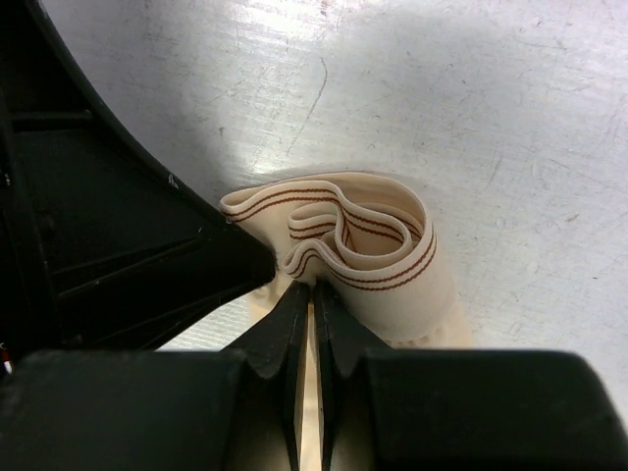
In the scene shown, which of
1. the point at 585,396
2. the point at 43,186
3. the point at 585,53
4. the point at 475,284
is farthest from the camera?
the point at 475,284

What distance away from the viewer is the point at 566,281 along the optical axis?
0.495ft

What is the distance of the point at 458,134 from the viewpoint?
0.132 m

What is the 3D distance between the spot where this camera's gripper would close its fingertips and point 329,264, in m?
0.019

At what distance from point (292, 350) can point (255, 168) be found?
7.8cm

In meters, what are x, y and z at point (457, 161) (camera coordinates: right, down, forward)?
(0.051, -0.026, 0.136)

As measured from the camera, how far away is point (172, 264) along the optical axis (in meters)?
0.112

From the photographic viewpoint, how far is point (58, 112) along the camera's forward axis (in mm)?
83

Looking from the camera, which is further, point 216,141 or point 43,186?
point 216,141

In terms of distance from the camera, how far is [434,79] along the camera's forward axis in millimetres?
126

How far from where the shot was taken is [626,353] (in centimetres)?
16.2

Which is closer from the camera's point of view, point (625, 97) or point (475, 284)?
point (625, 97)

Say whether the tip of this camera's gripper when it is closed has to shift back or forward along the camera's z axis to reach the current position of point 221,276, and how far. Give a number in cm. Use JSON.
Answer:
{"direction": "back", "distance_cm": 2.0}

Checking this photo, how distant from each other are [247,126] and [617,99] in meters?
0.123

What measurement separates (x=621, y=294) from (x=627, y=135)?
0.209 feet

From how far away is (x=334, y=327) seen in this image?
9.5 centimetres

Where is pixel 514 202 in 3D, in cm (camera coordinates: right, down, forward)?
(7.4, -1.2, 14.0)

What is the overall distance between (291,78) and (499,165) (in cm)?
7.8

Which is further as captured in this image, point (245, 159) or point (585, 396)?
point (245, 159)

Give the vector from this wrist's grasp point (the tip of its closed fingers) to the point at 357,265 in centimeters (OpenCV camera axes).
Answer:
(1.9, -0.8, -1.7)

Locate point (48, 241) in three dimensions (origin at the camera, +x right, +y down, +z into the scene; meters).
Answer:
(-0.060, 0.002, 0.086)

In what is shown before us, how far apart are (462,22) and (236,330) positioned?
0.481 ft

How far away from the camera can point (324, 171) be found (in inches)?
5.57

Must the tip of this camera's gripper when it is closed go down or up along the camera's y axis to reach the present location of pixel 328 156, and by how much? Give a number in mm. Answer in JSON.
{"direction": "up", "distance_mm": 47}

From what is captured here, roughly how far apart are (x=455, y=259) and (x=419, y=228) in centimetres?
3.0

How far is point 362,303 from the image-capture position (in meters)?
0.137

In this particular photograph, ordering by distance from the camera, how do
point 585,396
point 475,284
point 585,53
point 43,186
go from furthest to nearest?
point 475,284 > point 585,53 > point 43,186 > point 585,396
